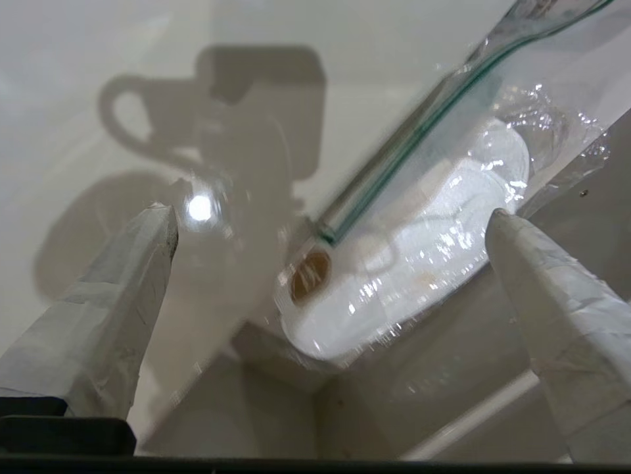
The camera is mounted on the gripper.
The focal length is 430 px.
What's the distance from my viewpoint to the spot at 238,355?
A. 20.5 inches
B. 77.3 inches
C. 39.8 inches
A
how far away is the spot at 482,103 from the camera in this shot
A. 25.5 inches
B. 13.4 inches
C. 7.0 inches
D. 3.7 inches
B
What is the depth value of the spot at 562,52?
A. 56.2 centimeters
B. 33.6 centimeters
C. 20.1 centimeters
B
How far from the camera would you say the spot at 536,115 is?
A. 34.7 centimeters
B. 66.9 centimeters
A
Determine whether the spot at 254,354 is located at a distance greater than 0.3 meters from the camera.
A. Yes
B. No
A
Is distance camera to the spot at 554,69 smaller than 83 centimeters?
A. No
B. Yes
B
